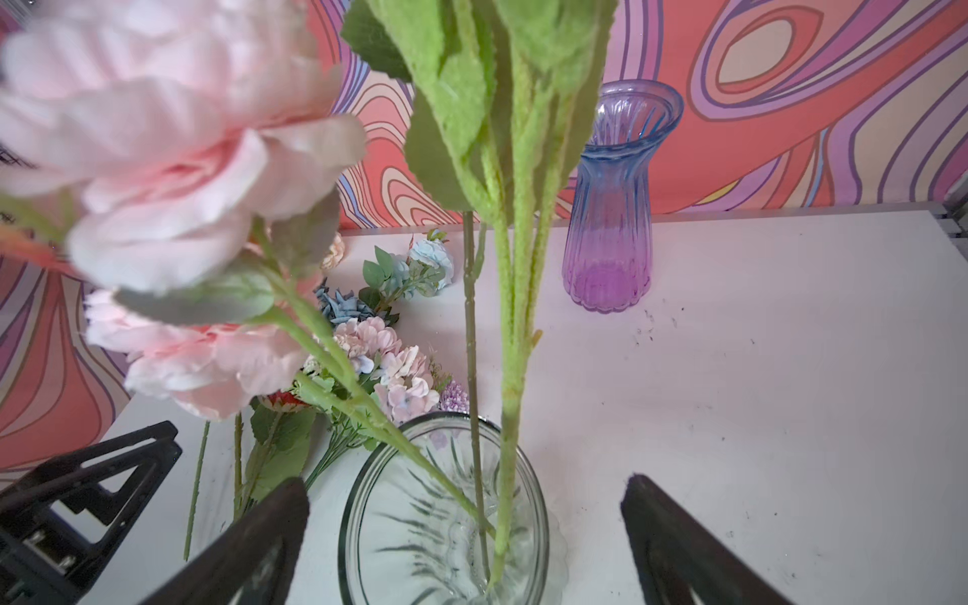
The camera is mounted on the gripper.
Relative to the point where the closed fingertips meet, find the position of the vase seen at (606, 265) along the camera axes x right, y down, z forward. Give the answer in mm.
(162, -88, 288)
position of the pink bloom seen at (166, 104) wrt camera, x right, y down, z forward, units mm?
(-52, -33, 59)
